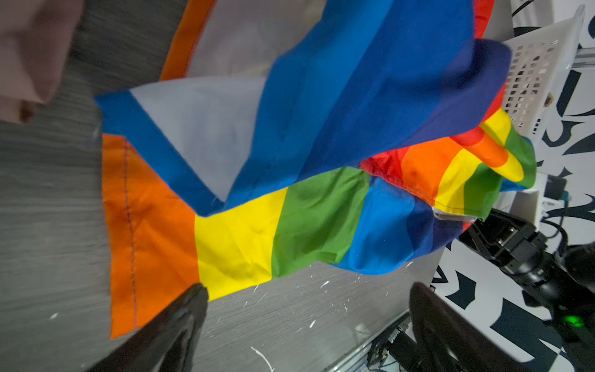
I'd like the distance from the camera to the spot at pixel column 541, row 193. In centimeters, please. The camera is 27.8 centimeters from the spot at pixel column 541, row 193.
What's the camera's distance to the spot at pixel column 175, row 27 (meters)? Around 0.110 meters.
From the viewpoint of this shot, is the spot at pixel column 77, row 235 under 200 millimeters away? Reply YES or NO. YES
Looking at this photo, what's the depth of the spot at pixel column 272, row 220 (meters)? Depth: 0.176 meters.
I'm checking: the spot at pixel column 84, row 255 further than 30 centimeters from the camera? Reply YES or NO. NO
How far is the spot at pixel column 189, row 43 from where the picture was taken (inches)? About 4.5 inches.
